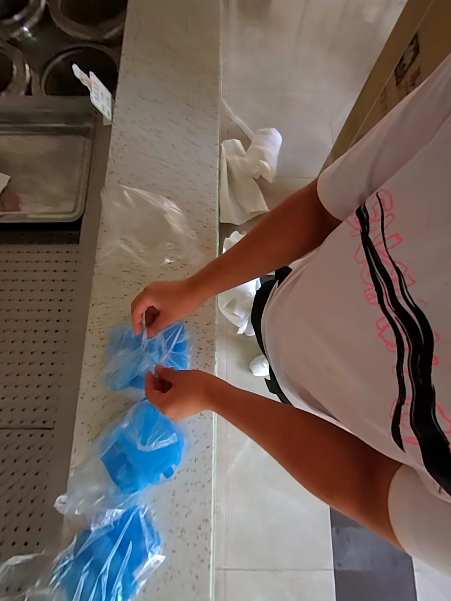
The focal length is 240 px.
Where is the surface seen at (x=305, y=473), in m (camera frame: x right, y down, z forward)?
(0.104, 0.226, 0.307)

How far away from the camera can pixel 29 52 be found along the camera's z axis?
3.728 ft

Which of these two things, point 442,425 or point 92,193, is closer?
point 442,425

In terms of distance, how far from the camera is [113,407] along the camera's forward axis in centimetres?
54.4

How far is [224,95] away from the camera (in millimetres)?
1996

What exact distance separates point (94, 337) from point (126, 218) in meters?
0.317

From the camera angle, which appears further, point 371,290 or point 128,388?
point 128,388

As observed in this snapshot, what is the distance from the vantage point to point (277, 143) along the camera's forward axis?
5.381 ft

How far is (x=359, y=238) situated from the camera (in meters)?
0.267

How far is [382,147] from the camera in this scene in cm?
24.5

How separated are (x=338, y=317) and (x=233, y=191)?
161.3 cm

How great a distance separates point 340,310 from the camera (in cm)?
30.2

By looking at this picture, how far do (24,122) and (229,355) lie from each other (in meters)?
1.346

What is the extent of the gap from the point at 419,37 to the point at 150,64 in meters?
0.779

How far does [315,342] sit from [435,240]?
18.5cm

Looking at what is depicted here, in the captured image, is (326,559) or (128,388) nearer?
(128,388)

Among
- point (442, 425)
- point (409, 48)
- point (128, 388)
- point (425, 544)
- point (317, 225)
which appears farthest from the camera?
point (409, 48)

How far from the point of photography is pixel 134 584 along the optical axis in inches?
17.16

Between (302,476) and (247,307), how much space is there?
3.436ft

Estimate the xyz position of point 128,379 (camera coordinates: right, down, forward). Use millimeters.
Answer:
(-209, 170, 503)

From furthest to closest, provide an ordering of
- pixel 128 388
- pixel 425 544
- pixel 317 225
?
pixel 128 388 → pixel 317 225 → pixel 425 544

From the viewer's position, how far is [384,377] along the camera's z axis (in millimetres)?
245

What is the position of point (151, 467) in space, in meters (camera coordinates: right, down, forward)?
(-0.142, 0.321, 0.451)
